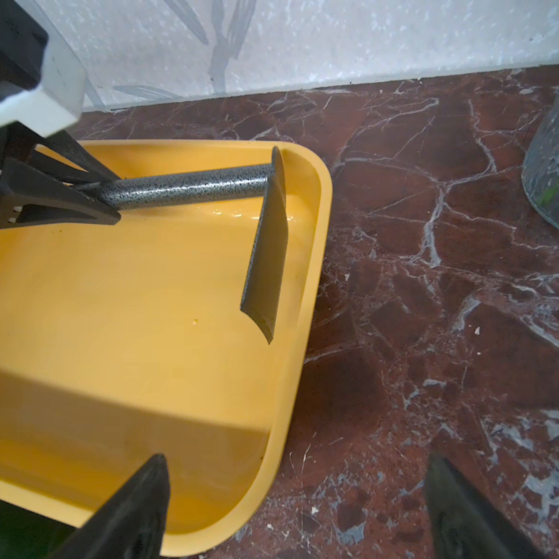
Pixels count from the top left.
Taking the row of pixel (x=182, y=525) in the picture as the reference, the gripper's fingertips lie above it.
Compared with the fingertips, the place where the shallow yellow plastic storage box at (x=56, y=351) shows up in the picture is higher.
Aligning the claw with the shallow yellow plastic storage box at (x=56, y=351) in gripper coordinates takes 21.5 cm left and 8.9 cm down.
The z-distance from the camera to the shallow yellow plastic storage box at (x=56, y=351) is 28.7 cm.
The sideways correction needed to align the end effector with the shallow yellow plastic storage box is 21.5 cm left.
